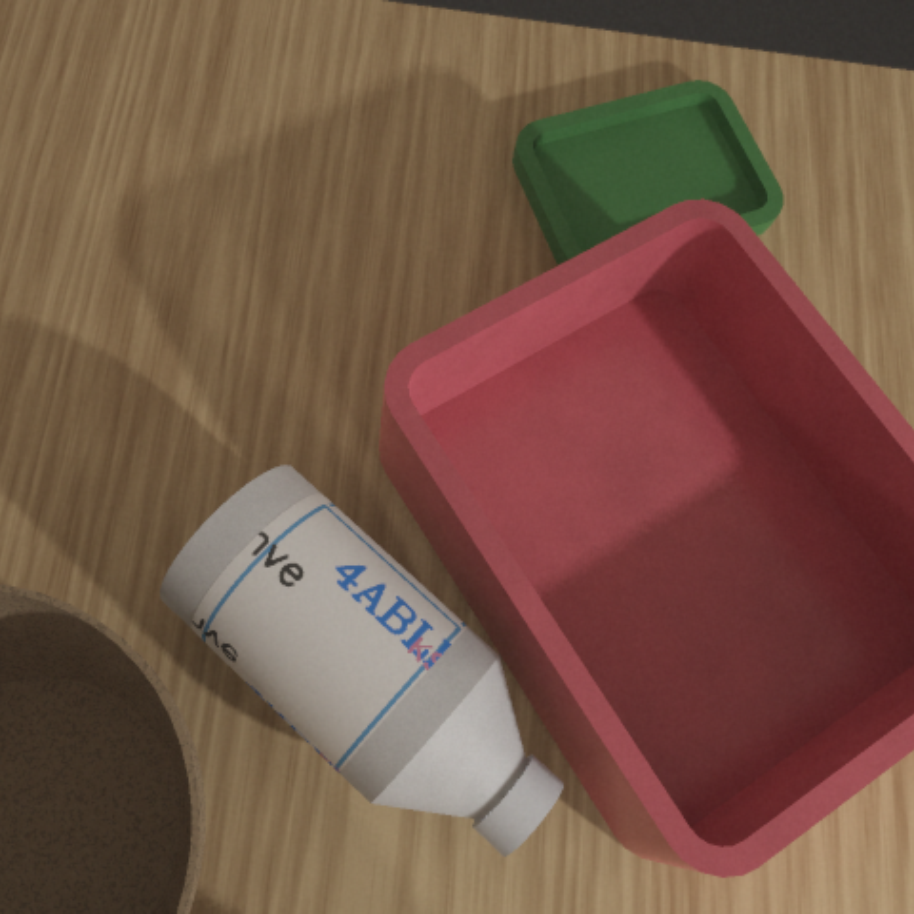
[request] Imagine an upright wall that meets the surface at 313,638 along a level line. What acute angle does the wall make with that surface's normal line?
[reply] 16°
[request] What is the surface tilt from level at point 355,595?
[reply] 18°
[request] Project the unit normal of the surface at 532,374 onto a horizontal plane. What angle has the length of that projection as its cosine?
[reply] 90°
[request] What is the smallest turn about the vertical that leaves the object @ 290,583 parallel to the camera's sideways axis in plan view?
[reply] 41°
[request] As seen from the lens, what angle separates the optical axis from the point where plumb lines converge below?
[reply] 20°
